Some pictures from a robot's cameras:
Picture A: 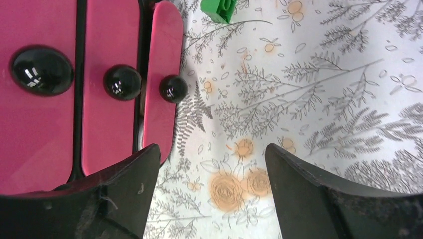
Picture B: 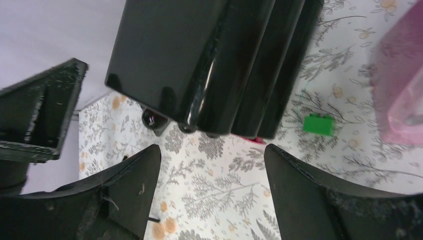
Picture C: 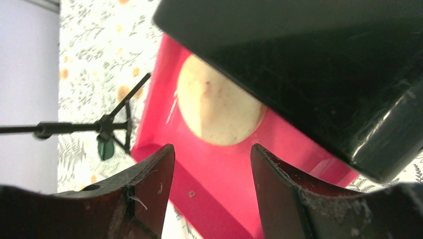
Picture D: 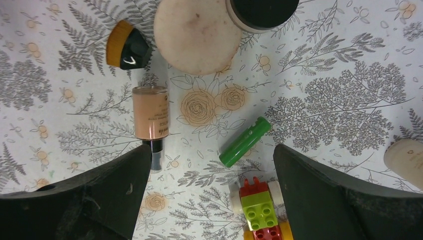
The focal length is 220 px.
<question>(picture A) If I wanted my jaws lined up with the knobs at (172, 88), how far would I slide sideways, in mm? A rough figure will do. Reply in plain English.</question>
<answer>Lining my fingers up with the knobs at (172, 88) takes a sideways move of 41 mm left.</answer>
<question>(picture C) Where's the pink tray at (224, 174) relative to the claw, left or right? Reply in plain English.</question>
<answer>Compared with the jaws, the pink tray at (224, 174) is off to the right.</answer>
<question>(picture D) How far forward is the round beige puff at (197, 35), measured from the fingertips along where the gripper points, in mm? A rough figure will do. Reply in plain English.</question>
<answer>The forward offset of the round beige puff at (197, 35) from the gripper's fingertips along the gripper's pointing direction is 122 mm.</answer>
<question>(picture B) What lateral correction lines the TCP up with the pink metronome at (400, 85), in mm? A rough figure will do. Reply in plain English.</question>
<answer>I need to move sideways to line up with the pink metronome at (400, 85), and the move is 145 mm right.</answer>
